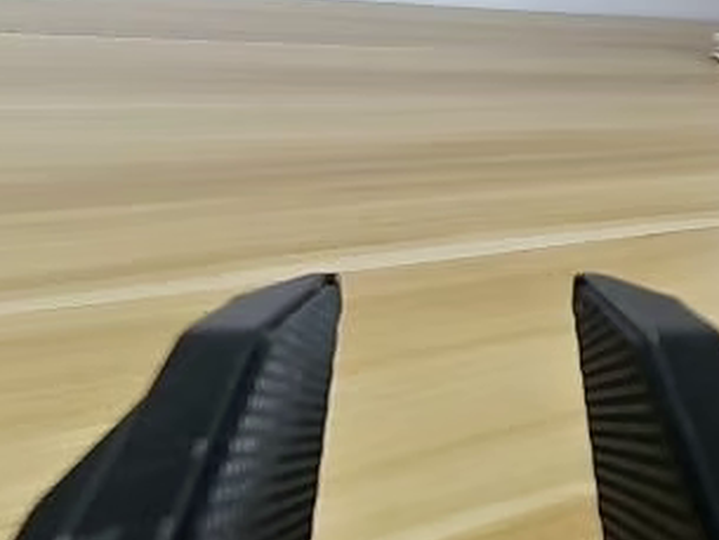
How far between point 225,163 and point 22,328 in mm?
125

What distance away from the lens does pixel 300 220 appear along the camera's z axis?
285mm

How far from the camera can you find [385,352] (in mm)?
224

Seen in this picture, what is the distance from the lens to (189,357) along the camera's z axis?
0.074 metres

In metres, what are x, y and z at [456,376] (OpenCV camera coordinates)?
(0.030, 0.032, 0.217)

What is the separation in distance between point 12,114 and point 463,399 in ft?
0.859

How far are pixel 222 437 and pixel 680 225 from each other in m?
0.301

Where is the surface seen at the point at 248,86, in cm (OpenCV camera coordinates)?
(-6.2, -10.5, 40.9)

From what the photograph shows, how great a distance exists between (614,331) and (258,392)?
0.128 feet

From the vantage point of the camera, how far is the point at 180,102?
1.243 feet

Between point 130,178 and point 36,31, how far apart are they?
21.1 centimetres

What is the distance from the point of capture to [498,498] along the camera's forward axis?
0.177 metres

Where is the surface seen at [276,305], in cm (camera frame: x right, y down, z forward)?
(-0.9, 0.4, 8.4)

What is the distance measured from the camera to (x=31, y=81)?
389 mm

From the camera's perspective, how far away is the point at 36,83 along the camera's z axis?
15.19 inches

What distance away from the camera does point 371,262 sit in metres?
0.266

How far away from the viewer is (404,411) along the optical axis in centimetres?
20.2
